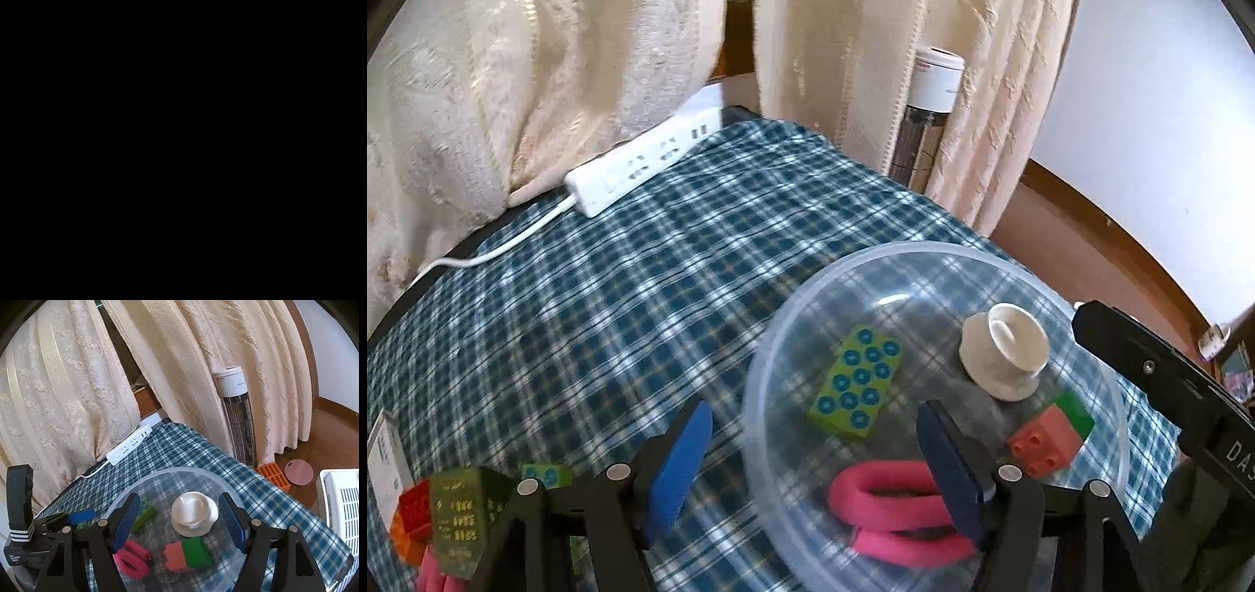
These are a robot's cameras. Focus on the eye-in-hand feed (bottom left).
Question: is the pink-and-green block at [186, 554] behind pixel [140, 552] depth-wise
(yes/no)
Answer: no

Question: Find the real distance, not the image one, between the tall tower heater at [237, 416] and the pink-and-green block at [186, 554].
Answer: 523 mm

Question: Depth of the small white cup at [193, 513] from the viewer?
Answer: 166 mm

Question: From the camera, how far is the tall tower heater at [237, 416]?
Answer: 507 mm

